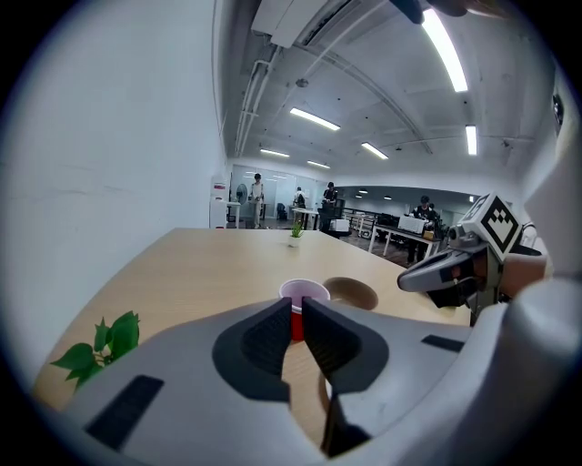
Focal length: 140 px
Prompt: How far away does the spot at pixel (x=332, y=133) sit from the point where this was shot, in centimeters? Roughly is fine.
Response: around 411 centimeters

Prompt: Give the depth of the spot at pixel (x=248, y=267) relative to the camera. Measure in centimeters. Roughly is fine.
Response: around 40 centimeters

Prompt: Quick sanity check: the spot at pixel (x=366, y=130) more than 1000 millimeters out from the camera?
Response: yes

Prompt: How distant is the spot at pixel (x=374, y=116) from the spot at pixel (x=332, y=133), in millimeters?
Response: around 1669 millimeters

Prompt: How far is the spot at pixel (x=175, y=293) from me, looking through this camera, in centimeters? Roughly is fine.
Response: around 22 centimeters

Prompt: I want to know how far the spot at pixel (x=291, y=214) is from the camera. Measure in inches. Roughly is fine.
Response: around 222 inches

